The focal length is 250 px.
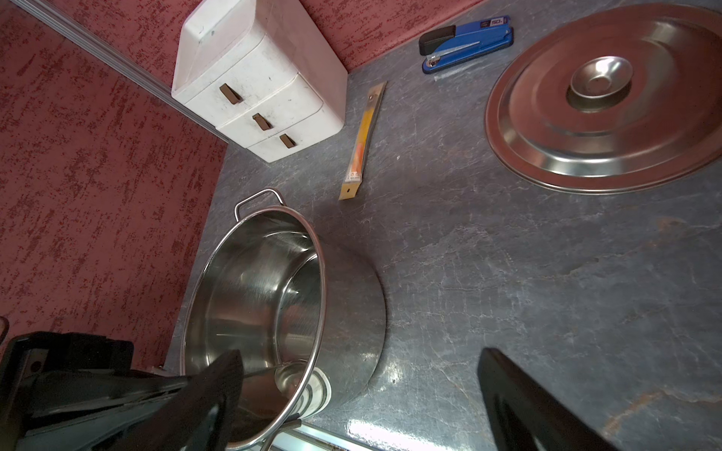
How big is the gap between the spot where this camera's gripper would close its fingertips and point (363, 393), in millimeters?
333

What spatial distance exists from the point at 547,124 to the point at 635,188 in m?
0.118

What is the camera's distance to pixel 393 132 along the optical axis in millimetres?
503

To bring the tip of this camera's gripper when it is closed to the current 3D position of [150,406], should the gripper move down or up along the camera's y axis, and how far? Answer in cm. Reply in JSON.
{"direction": "down", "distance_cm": 5.6}

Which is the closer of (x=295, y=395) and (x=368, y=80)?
(x=295, y=395)

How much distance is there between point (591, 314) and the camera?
27.2cm

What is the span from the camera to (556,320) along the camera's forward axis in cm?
28.5

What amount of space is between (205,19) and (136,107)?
14.33 inches

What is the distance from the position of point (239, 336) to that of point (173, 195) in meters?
0.569

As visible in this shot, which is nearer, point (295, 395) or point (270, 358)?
point (295, 395)

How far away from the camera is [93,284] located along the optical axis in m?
0.610

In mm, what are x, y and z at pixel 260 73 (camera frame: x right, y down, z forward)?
(-175, -252, 461)

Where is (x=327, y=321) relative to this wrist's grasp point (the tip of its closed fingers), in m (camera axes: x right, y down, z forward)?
(-0.030, 0.045, 0.165)

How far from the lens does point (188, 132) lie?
2.759ft

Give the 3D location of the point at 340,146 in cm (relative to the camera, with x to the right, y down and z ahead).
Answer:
(-3.7, -16.0, 57.5)

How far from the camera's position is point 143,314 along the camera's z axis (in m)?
0.684

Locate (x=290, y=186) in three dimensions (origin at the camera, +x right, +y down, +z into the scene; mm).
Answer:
(-164, -83, 626)

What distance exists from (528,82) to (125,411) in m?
0.543

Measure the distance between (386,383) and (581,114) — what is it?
1.391 ft

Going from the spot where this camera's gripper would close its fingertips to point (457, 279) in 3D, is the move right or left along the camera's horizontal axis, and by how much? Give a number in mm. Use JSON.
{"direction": "right", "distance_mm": 140}

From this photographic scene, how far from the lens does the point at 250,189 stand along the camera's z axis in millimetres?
720

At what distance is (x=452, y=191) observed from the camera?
1.312 feet

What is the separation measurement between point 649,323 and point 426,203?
27.0cm

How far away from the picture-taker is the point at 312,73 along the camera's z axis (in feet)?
1.665

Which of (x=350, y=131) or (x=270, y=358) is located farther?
(x=350, y=131)

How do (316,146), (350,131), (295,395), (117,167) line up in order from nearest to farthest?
1. (295,395)
2. (350,131)
3. (316,146)
4. (117,167)

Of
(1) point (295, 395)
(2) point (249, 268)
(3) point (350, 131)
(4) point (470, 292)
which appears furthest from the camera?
(3) point (350, 131)
